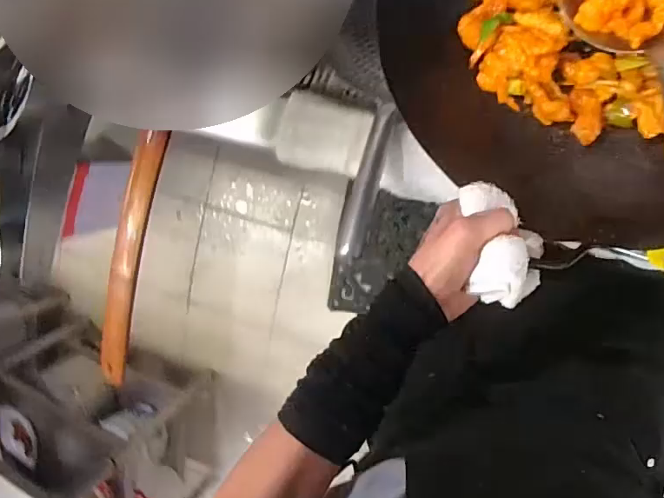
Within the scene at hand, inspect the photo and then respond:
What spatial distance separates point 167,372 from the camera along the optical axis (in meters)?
1.56

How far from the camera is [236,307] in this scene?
167.0cm

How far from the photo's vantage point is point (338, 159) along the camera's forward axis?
69.1cm

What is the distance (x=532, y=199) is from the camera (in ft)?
1.51

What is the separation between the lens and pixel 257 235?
162.0 centimetres

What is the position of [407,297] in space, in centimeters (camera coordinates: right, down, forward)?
(6.0, 3.8, 42.3)

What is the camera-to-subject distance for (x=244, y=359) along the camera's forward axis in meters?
1.69

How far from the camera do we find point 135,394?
152.5 centimetres

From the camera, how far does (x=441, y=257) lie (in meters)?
0.41

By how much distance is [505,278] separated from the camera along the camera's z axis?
1.265 ft
